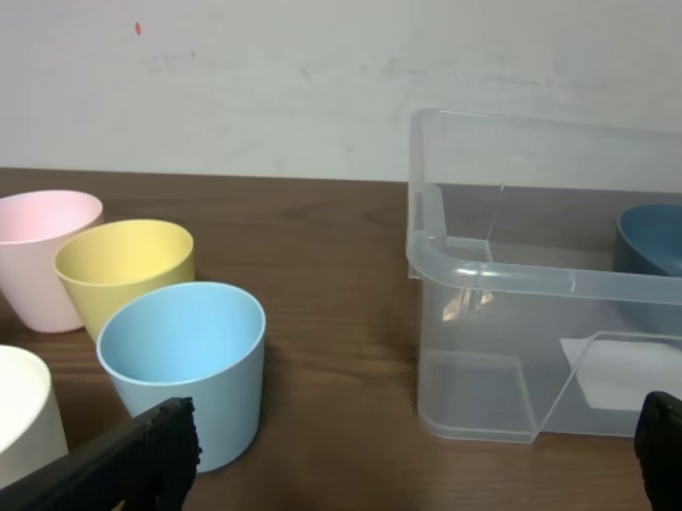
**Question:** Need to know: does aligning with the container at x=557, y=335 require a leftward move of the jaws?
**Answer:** no

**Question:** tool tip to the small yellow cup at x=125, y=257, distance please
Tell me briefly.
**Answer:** Roughly 29.3 cm.

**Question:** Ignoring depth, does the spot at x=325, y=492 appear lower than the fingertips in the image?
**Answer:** Yes.

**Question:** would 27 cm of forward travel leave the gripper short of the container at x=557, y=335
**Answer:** no

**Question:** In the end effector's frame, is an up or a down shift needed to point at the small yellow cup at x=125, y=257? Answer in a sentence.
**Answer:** Shift down.

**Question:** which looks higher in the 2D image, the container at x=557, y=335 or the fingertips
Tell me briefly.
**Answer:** The container at x=557, y=335 is higher in the 2D image.

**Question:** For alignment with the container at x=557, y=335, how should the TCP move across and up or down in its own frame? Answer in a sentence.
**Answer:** It's 7.2 cm right and 5.9 cm down in the gripper's frame.

